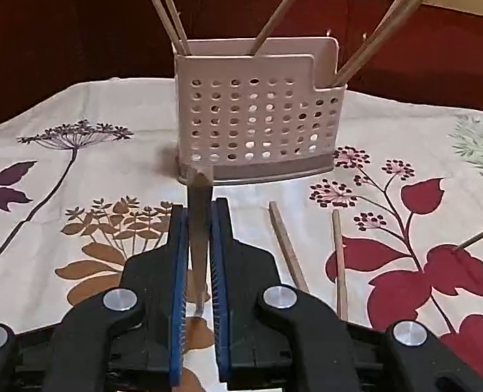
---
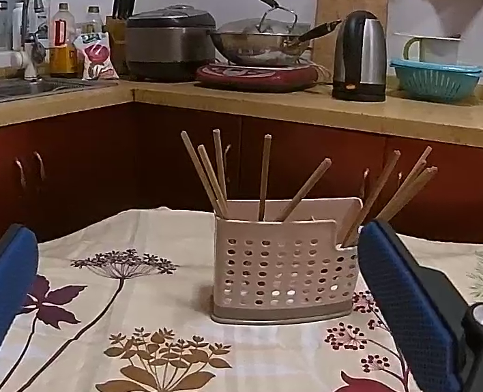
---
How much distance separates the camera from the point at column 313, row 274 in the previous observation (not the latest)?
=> Depth: 0.356 meters.
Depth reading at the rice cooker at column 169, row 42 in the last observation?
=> 1.221 meters, roughly.
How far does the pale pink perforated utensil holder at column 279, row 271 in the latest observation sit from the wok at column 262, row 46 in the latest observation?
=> Just about 0.841 meters.
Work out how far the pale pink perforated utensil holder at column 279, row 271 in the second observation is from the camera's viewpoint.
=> About 0.488 meters from the camera.
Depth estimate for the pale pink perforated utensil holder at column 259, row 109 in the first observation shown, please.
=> I'd estimate 0.417 meters.
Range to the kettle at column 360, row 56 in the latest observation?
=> 0.977 meters.
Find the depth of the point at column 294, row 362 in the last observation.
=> That's 0.450 meters.
